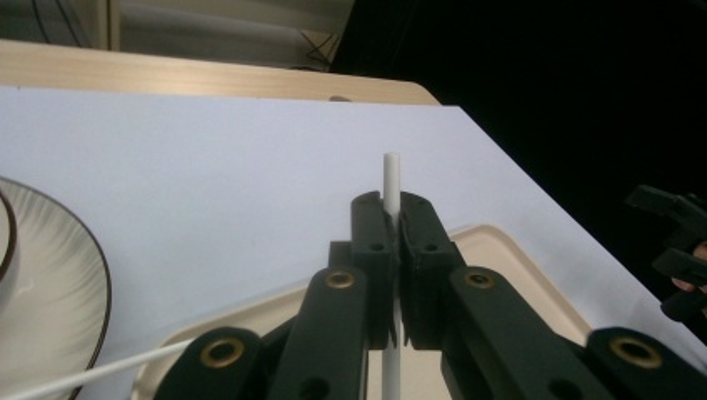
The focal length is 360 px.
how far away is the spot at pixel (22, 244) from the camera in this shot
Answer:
19.6 cm
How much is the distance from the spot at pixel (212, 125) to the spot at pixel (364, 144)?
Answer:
17.3 cm
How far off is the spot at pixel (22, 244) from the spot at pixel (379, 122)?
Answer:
38.0 cm
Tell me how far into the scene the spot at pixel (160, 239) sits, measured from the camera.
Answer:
24.4 cm
